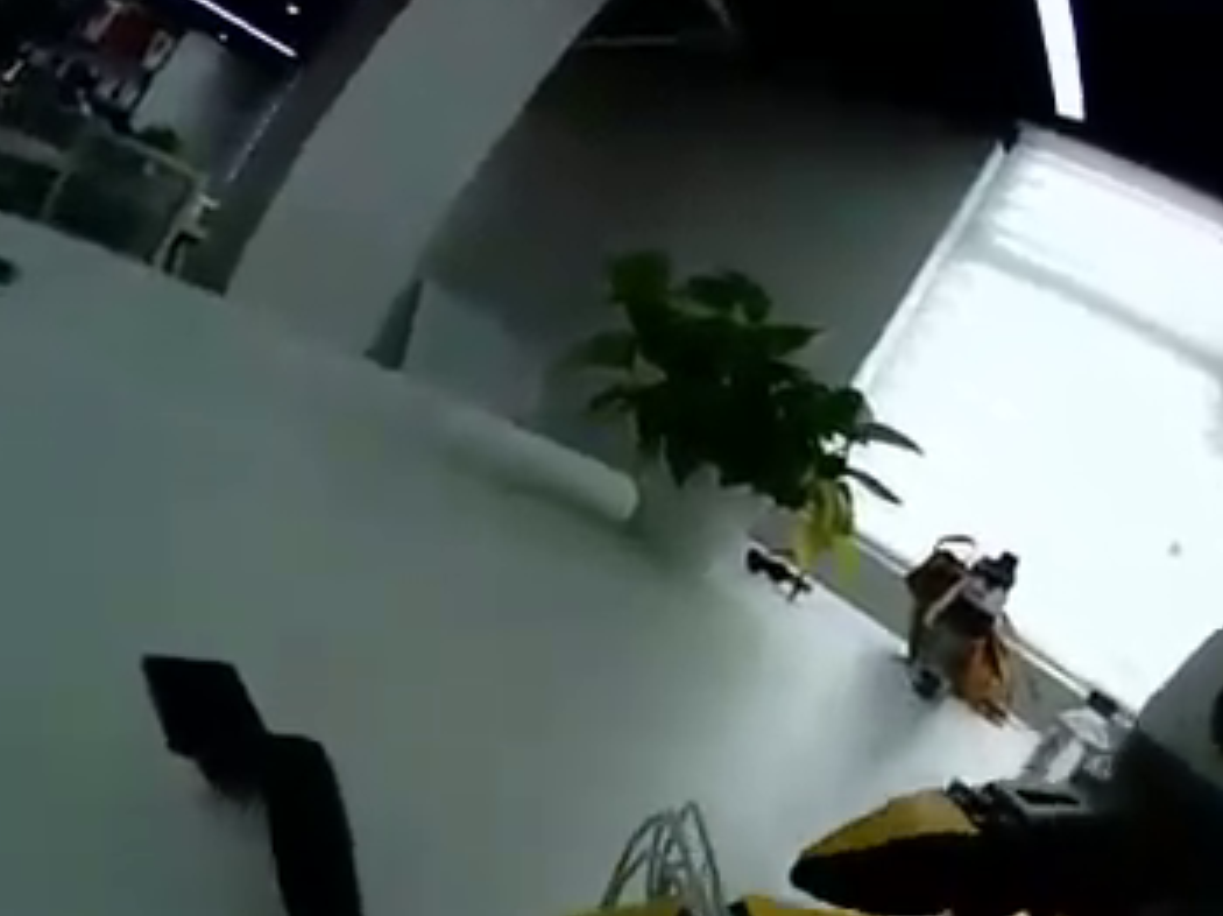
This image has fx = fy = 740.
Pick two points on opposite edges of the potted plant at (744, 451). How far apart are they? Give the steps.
Real size: about 43.6 cm
Edge pixels: (609, 292), (829, 550)
Size in pixels = sqrt((829 - 609)^2 + (550 - 292)^2) = 339 px
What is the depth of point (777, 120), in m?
2.683
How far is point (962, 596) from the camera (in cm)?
103.1
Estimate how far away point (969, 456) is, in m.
2.232
